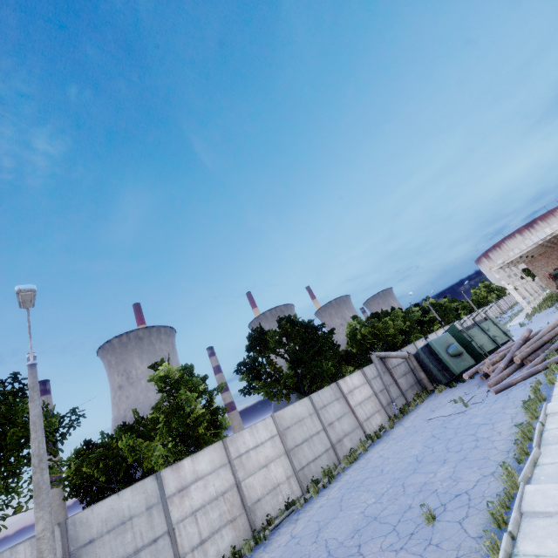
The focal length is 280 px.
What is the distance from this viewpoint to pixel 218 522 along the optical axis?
1082 cm

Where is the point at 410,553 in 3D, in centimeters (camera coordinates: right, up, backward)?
(283, -591, -602)

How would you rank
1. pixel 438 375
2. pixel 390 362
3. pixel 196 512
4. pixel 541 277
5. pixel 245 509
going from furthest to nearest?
pixel 541 277
pixel 390 362
pixel 438 375
pixel 245 509
pixel 196 512

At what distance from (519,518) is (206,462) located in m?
10.5

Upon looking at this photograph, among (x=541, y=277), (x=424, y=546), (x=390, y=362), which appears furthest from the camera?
(x=541, y=277)

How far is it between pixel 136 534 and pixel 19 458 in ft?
21.2

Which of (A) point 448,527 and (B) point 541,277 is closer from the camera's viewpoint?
(A) point 448,527

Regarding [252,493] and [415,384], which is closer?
[252,493]

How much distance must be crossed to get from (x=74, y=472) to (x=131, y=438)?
8.43 feet

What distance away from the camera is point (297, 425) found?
15055mm

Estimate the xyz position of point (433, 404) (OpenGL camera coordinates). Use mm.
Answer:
(9690, -7888, -17469)

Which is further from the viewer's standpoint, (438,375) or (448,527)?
(438,375)

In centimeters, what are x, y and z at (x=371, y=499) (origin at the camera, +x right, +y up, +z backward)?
(310, -736, -933)

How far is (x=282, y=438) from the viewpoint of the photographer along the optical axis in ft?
46.4

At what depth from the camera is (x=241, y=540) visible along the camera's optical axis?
35.7 ft

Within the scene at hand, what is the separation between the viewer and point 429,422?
14.4m

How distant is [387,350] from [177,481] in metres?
21.6

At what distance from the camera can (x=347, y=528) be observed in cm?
827

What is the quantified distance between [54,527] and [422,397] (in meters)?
21.2

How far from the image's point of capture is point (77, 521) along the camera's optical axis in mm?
8922

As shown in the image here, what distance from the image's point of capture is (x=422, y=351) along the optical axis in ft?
70.8

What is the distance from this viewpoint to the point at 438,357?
21875 millimetres

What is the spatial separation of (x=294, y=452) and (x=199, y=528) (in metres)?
5.25
